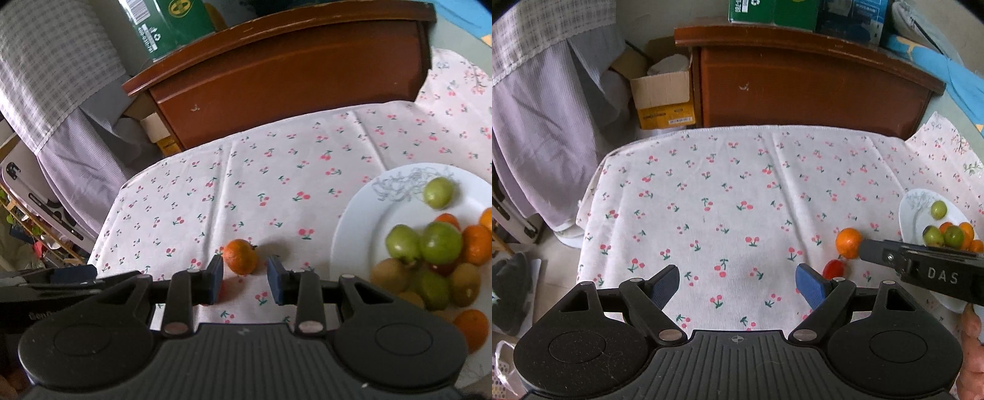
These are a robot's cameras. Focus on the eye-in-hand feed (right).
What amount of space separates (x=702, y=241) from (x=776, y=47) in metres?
0.275

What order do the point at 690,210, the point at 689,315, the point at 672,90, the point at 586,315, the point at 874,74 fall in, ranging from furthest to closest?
the point at 672,90
the point at 874,74
the point at 690,210
the point at 689,315
the point at 586,315

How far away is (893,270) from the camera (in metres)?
0.212

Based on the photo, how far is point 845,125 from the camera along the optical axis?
370 mm

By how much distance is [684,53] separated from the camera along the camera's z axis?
55.8 cm

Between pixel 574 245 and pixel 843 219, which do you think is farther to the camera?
pixel 574 245

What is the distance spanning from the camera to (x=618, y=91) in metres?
0.379

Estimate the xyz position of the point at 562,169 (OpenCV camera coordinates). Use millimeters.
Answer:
(-386, -93, 386)

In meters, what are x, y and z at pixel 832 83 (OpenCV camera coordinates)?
(0.150, -0.206, 0.303)

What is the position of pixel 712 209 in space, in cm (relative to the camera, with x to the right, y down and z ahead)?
(-2.9, -0.3, 25.5)

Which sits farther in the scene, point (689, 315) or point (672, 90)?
point (672, 90)

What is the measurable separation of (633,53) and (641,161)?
43.6 centimetres

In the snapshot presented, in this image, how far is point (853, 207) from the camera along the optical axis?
26.6cm

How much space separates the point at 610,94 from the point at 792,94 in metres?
0.349

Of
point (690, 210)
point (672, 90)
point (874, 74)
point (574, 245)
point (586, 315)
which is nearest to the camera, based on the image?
point (586, 315)

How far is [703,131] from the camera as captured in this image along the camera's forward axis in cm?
33.6

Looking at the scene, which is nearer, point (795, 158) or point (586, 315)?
point (586, 315)

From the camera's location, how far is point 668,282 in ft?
0.397

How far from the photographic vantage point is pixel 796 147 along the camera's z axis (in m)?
0.329

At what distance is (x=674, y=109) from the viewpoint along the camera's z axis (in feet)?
1.502

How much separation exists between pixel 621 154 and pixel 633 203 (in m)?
0.109

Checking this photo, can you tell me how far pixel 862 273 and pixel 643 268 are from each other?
0.222 meters

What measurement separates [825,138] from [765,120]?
0.106 m
